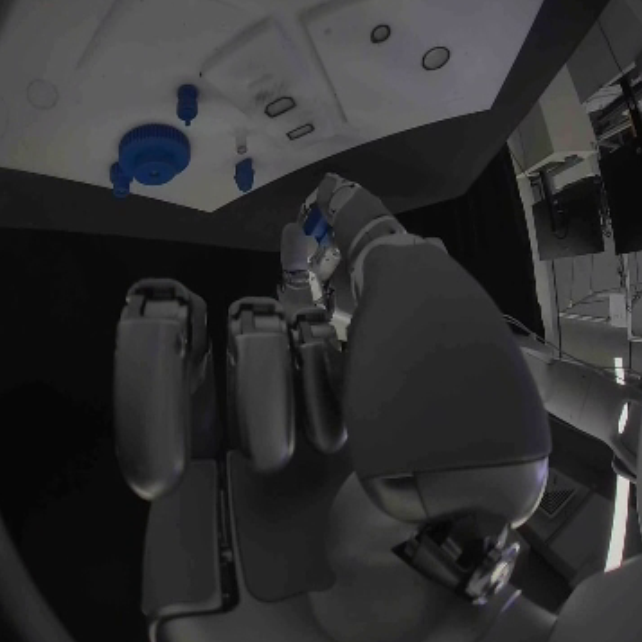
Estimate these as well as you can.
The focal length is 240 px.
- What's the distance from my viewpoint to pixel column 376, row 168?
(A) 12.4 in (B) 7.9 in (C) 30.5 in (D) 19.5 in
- (A)
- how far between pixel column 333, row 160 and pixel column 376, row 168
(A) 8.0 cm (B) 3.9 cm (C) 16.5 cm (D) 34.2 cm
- (A)
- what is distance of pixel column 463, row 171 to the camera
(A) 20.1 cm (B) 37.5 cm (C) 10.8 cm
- (B)
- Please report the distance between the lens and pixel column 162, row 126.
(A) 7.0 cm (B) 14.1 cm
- (B)
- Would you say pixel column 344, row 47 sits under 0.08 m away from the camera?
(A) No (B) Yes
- (A)
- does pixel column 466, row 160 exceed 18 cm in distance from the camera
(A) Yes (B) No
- (A)
